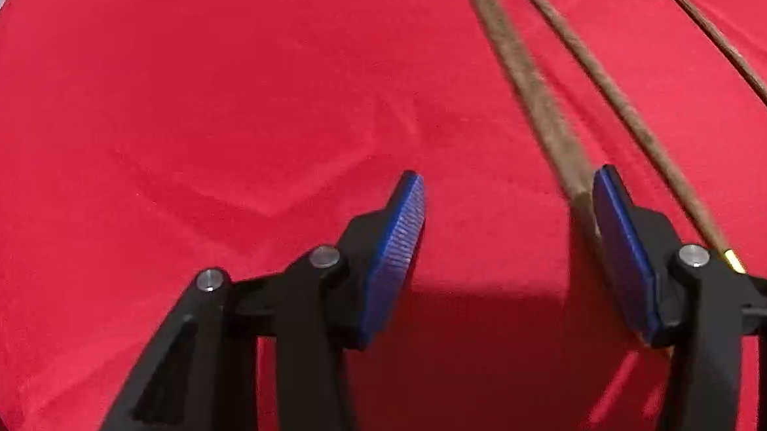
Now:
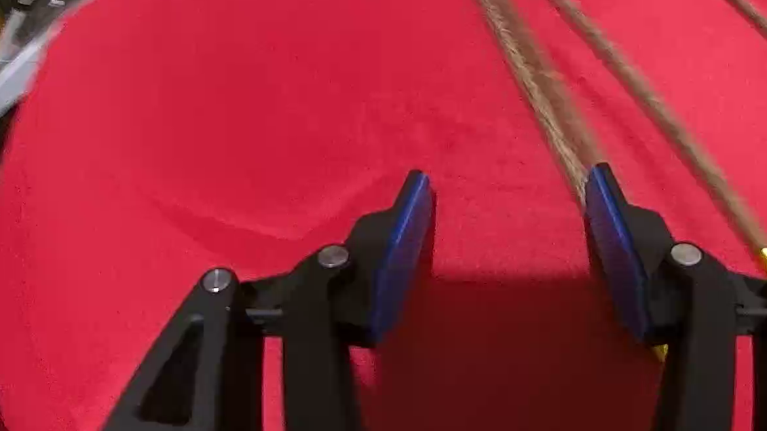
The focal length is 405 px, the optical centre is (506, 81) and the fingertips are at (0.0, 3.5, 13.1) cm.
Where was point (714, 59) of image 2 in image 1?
[686, 81]
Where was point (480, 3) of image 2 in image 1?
[472, 2]
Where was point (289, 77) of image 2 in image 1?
[274, 51]
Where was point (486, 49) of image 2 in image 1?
[475, 46]
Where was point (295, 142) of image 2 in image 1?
[276, 116]
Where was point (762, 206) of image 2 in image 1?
[722, 214]
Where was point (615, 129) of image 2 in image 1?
[593, 134]
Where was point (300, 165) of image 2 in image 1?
[281, 140]
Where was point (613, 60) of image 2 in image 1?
[595, 71]
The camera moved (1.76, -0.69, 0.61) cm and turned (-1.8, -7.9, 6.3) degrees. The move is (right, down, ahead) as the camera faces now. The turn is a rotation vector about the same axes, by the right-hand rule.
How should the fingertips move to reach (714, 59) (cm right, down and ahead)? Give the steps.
Same point in image 1: (686, 81)
Lens distortion: too large to triangulate
Depth by eye ≈ 16.7 cm
Right of the camera ≈ 9.5 cm
Down from the camera ≈ -1.0 cm
From the fingertips = (right, down, depth) - fingertips = (9.5, -1.0, 16.7) - (0.0, 3.5, 13.1) = (9.5, -4.5, 3.6) cm
Between the fingers? no
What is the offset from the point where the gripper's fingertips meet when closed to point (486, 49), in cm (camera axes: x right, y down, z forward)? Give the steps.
Same point in image 1: (475, 46)
Lens distortion: small
Without the rotation = (475, 46) rotated by (1.8, 7.9, -6.3) degrees = (526, 34)
Parallax in x = 526 - 486 = 40 px
Pixels from centre = 526 - 506 = 20 px
Depth = (focal length · move right - pixels from centre · move ahead) / parallax = (405 · 1.76 - 20 · 0.61) / 40 = (712.8 - 12.2) / 40 = 700.6 / 40 = 17.5 cm
Right of the camera = (x - centre x) · depth / focal length = (486 - 506) · 17.5 / 405 = -0.9 cm
Down from the camera = (y - centre y) · depth / focal length = (49 - 81) · 17.5 / 405 = -1.4 cm
From the fingertips = (right, down, depth) - fingertips = (-0.9, -1.4, 17.5) - (0.0, 3.5, 13.1) = (-0.9, -4.9, 4.4) cm
Between the fingers? no
